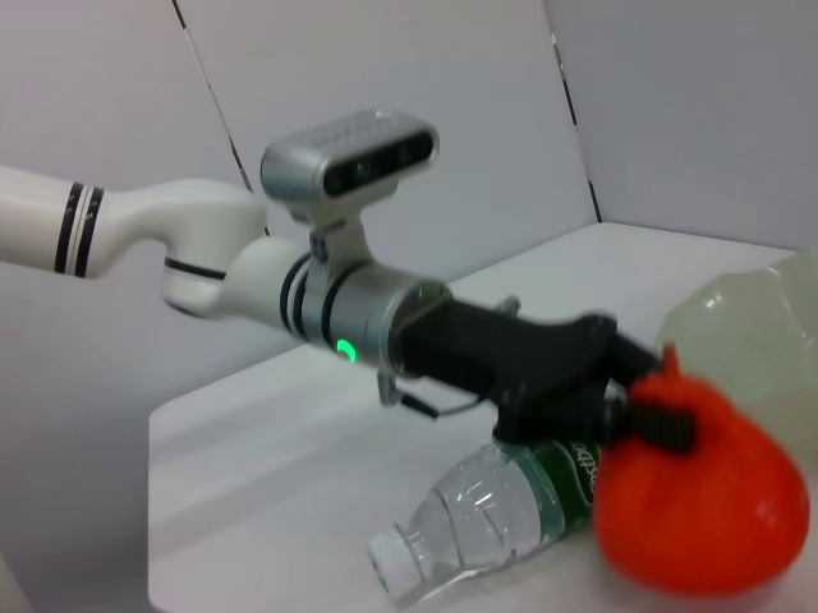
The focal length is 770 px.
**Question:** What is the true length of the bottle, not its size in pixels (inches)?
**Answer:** 4.5

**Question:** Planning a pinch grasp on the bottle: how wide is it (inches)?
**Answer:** 2.2

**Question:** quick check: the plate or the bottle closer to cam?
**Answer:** bottle

